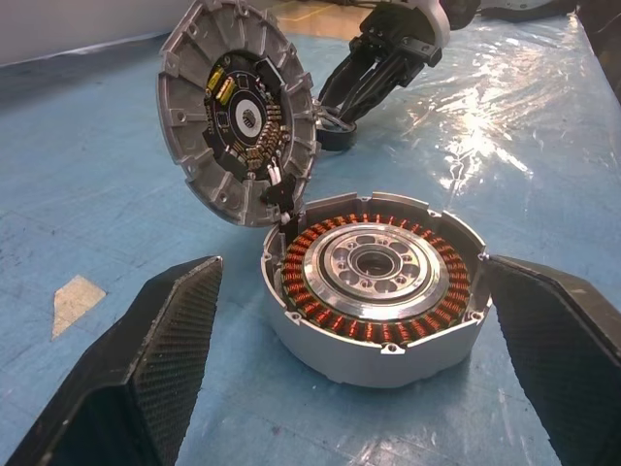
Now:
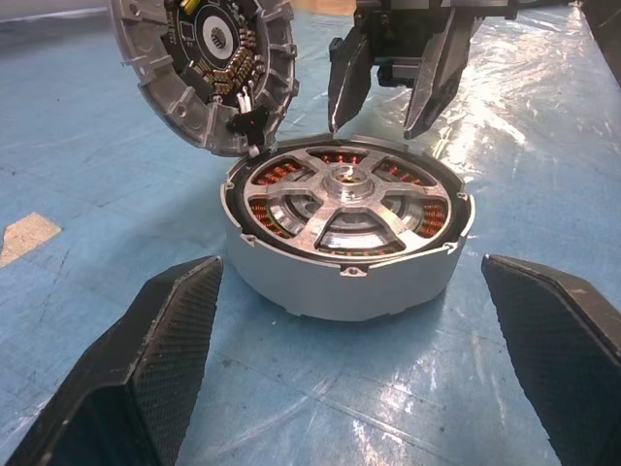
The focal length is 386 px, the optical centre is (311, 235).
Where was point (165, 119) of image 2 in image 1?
[208, 205]
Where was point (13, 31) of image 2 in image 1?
[29, 71]
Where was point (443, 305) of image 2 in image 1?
[470, 362]
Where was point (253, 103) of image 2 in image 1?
[282, 172]
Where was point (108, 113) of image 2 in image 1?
[131, 161]
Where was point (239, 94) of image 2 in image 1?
[269, 166]
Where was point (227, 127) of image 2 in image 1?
[261, 200]
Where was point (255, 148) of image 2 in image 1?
[286, 214]
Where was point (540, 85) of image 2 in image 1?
[545, 112]
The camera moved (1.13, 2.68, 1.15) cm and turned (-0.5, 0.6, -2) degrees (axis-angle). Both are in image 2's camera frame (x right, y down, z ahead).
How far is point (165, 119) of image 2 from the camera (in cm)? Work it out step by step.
Match in image 1: (208, 205)
Lens distortion: small
Corrected for the turn = (208, 205) rotated by (0.5, -0.6, 2) degrees = (205, 198)
Parallax in y = 198 - 119 = 79 px
Pixels from centre = 198 - 235 = -37 px
Depth = (focal length * move down - pixels from centre * move ahead) / parallax = (386 * 2.68 - (-37) * 1.15) / 79 = (1034.48 - (-42.55)) / 79 = 1077.03 / 79 = 13.6 cm
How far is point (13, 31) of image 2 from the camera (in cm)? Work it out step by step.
Match in image 1: (29, 71)
Lens distortion: too large to triangulate
Depth ~ 48.7 cm
